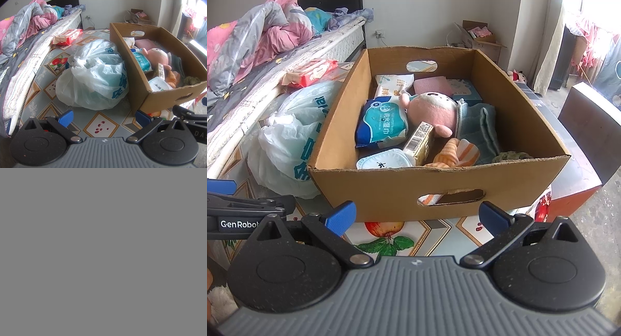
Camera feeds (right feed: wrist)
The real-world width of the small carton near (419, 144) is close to 0.037 m.
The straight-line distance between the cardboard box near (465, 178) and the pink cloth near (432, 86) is 0.314 m.
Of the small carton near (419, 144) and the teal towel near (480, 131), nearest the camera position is the small carton.
